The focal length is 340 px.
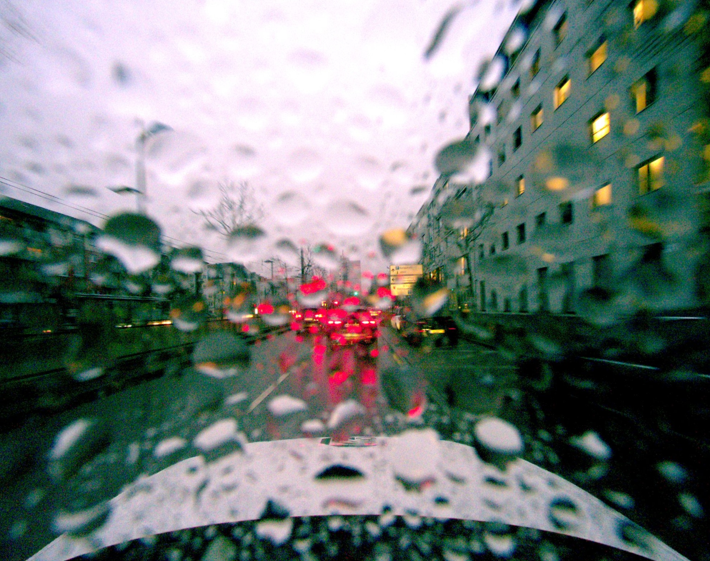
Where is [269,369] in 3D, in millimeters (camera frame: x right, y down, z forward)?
(-2179, 2235, 8404)

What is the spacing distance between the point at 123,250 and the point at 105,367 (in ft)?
234

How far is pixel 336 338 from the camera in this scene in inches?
445

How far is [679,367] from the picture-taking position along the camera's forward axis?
2.56 m

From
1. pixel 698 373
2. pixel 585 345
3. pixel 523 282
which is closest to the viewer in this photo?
pixel 698 373

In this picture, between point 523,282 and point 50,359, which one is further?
point 523,282

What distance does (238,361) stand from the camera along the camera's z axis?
9722 mm

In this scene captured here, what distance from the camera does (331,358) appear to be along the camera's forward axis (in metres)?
11.1

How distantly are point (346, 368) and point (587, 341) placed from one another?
27.2 ft

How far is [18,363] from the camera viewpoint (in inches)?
206

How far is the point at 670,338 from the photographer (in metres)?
2.72

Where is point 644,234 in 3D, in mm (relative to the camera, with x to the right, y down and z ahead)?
(12131, -1874, 14974)

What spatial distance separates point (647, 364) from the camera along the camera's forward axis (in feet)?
9.12

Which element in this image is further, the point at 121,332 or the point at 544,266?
the point at 544,266

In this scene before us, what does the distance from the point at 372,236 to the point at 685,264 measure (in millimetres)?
19017

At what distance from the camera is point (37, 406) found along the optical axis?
4.88 metres

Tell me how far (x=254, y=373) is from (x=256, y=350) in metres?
4.52

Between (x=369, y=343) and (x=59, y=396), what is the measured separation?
314 inches

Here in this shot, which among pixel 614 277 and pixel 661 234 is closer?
pixel 661 234

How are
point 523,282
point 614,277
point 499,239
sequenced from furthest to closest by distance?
point 499,239 → point 523,282 → point 614,277

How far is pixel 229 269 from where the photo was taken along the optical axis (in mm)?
16809

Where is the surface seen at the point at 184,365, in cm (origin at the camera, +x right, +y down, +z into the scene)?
(-470, 230, 905)

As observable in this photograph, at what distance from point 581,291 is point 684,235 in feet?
20.4
